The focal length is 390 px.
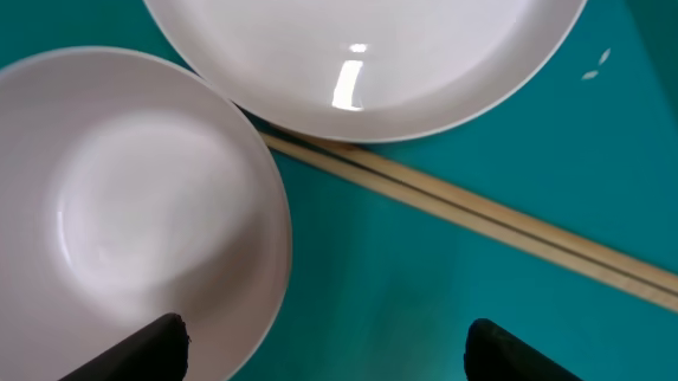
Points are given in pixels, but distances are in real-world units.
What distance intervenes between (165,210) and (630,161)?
0.685 feet

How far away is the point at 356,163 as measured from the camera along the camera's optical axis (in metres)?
0.167

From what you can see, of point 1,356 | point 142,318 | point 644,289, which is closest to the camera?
point 1,356

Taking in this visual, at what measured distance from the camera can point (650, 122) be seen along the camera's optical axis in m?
0.180

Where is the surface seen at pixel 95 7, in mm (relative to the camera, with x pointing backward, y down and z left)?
(-162, -79, 105)

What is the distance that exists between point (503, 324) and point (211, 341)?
12.9 cm

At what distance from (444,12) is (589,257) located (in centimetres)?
12.7

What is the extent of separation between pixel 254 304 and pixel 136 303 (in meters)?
0.052

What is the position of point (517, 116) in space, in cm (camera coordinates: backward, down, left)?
(-17.5, -3.3, -8.0)

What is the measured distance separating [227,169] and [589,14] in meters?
0.175

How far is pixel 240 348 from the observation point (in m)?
0.130

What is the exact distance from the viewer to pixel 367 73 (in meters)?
0.163

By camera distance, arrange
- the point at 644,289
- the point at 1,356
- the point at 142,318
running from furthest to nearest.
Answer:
the point at 644,289 → the point at 142,318 → the point at 1,356

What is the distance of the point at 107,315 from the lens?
14.9cm

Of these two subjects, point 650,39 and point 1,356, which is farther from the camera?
point 650,39

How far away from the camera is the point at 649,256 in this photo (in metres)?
0.181

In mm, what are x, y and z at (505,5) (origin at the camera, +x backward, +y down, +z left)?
(-166, -79, -71)

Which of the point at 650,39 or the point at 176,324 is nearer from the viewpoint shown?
the point at 176,324

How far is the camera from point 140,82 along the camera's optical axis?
5.24 inches

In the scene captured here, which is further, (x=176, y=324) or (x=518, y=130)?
(x=518, y=130)

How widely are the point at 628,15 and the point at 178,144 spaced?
8.13 inches

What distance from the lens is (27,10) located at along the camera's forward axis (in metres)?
0.160

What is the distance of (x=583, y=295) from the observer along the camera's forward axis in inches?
7.06
